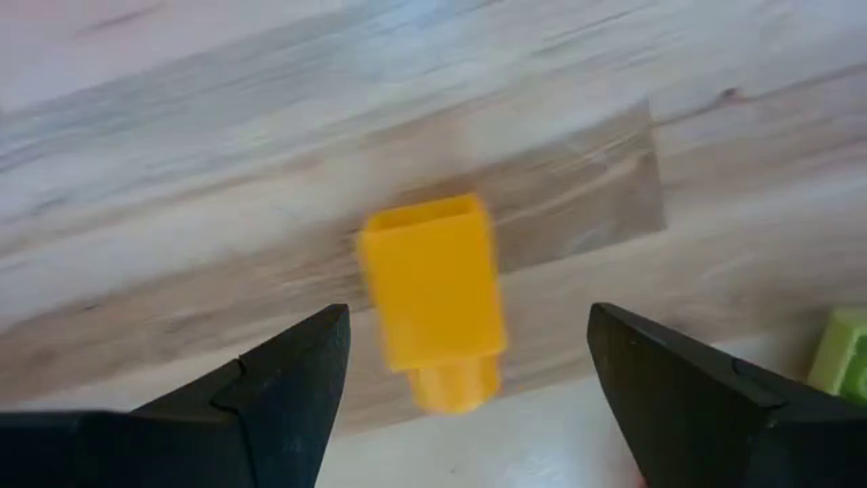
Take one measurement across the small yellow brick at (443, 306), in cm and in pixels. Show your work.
Real size ≈ 3.1 cm
Opposite edges: (377, 320), (500, 296)
Size in the image = √((500 − 377)² + (320 − 296)²) = 125 px
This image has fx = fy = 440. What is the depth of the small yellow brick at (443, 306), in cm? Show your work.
Distance = focal length × real size ÷ size in the image = 440 × 3.1 ÷ 125 = 10.9 cm
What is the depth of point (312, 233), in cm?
13.7
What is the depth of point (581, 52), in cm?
12.4
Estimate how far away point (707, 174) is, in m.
0.13
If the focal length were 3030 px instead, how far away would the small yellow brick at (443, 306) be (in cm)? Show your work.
Distance = focal length × real size ÷ size in the image = 3030 × 3.1 ÷ 125 = 75.1 cm
